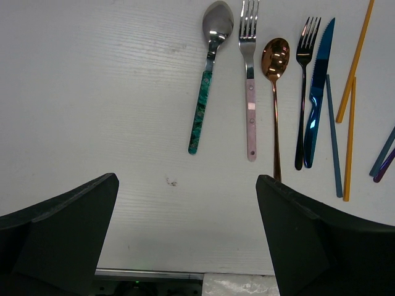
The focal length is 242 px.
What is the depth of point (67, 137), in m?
0.331
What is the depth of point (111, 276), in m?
0.362
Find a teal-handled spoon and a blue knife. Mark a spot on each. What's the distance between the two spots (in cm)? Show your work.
Teal-handled spoon: at (206, 86), depth: about 32.6 cm
Blue knife: at (317, 93), depth: about 34.6 cm
Gap in the image plane: about 16.2 cm
Depth gap = 34.6 - 32.6 = 2.0 cm
Straight-line distance = sqrt(gap in the image plane^2 + depth gap^2) = sqrt(16.2^2 + 2.0^2) = 16.3 cm
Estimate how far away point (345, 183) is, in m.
0.366
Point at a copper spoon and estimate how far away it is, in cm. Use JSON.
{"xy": [275, 93], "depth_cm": 34.2}
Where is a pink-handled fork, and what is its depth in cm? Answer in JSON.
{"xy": [249, 93], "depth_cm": 33.6}
